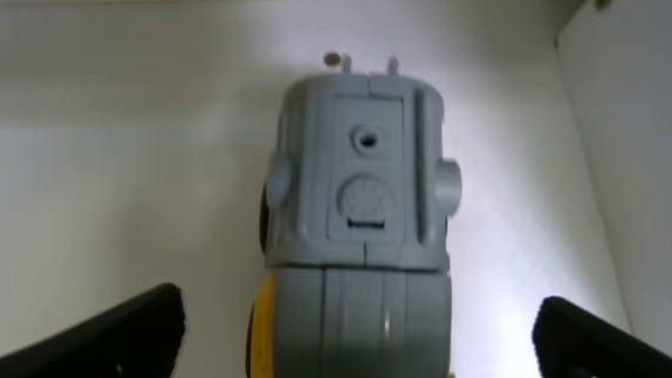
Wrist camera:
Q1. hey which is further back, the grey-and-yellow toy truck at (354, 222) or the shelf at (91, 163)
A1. The shelf

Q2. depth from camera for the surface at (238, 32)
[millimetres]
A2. Roughly 176 millimetres

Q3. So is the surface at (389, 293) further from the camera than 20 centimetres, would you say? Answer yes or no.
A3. No

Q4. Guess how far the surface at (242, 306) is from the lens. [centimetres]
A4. Roughly 14.0 centimetres

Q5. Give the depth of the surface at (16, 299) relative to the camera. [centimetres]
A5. Roughly 13.7 centimetres

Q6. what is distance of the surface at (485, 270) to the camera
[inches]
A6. Roughly 5.8 inches

